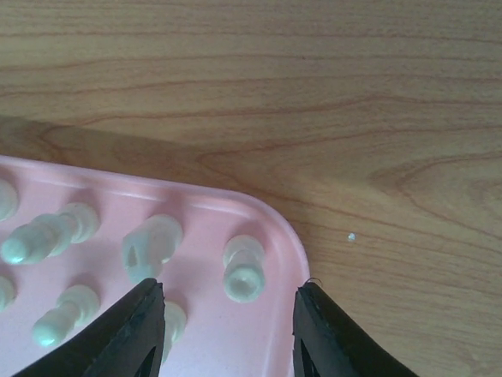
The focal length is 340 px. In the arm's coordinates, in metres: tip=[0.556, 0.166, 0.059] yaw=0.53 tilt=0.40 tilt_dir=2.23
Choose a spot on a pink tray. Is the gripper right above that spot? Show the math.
Pink tray: pixel (234, 344)
Where the gripper would land: (233, 286)
Offset right in the picture ≈ -0.002 m
Offset up in the picture ≈ -0.036 m
Picture right, in the arm's axes = (cos(yaw), sin(yaw)) = (cos(0.53), sin(0.53)) = (0.863, 0.506)
Picture up, in the arm's axes = (-sin(yaw), cos(yaw)) = (-0.506, 0.863)
Move = offset right × picture right + offset up × picture up = -0.002 × (0.863, 0.506) + (-0.036) × (-0.506, 0.863) = (0.016, -0.032) m
Target = tip + move = (0.556, 0.166) + (0.016, -0.032) = (0.572, 0.134) m
Distance to move = √(0.016² + (-0.032)²) = 0.036 m
Lined up (within 0.02 m)? 0.036 ≥ 0.02, so no
